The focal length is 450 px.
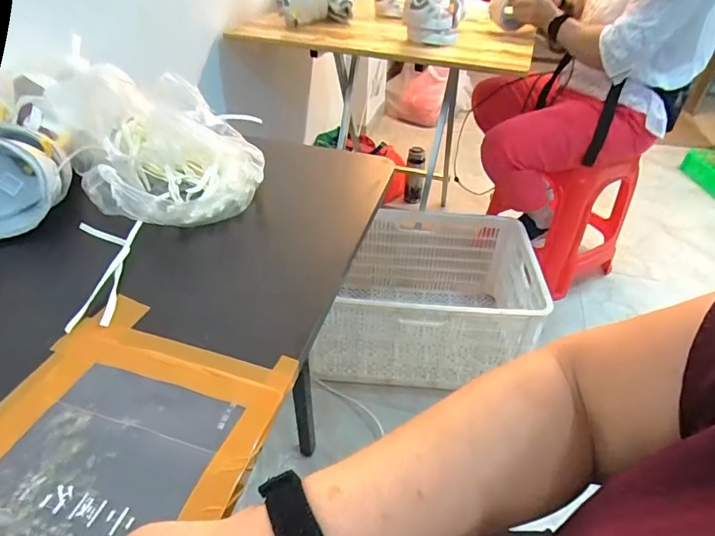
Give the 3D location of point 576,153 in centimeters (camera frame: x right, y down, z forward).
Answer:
(81.7, -42.6, 169.5)

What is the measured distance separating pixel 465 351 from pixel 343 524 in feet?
3.83

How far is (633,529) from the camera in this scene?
201mm

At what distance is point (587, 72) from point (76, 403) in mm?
1614

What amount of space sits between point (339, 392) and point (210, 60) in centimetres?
98.6

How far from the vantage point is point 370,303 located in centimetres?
107.8

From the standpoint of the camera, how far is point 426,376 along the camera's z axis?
4.285 ft

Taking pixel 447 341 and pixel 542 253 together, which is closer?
pixel 447 341

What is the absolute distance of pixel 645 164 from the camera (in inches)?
91.64

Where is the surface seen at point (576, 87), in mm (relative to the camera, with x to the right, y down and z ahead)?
(698, -576, 1447)

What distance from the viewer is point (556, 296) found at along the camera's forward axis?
1642 millimetres

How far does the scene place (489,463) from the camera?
0.24m

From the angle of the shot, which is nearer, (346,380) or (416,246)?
(346,380)

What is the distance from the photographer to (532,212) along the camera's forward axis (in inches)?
62.84

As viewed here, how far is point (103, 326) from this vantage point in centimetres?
41.8

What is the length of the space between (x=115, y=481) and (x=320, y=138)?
201.4 cm

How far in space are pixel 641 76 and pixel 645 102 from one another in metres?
0.09

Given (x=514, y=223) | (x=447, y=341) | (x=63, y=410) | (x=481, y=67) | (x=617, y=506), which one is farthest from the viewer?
(x=514, y=223)

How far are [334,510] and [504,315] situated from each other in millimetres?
925

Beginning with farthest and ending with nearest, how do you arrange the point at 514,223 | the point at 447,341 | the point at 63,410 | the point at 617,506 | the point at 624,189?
the point at 624,189 > the point at 514,223 > the point at 447,341 > the point at 63,410 > the point at 617,506

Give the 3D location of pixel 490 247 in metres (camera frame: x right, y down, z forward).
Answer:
(0.447, -0.070, 1.531)

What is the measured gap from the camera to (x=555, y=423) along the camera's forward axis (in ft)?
0.83

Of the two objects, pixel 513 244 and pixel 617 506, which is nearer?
pixel 617 506
